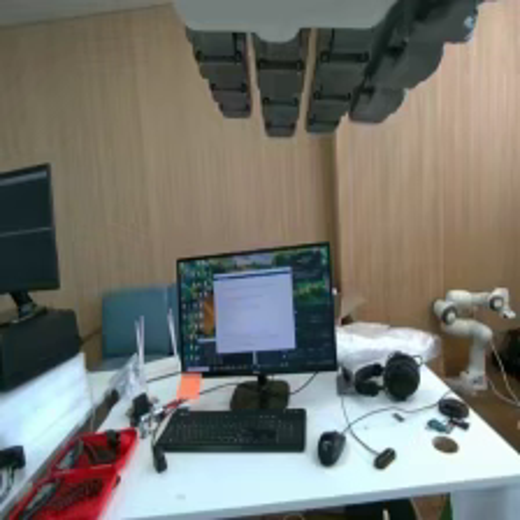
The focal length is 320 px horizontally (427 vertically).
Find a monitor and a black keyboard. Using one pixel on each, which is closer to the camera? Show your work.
Monitor: pixel (263, 312), depth ≈ 109.7 cm
Black keyboard: pixel (242, 430), depth ≈ 95.3 cm
Compare the depths: 95.3 < 109.7
Closer to the camera: black keyboard
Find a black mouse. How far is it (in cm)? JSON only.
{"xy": [330, 444], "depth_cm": 82.6}
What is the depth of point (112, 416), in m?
1.127
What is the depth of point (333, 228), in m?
2.846
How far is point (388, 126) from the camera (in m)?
2.594
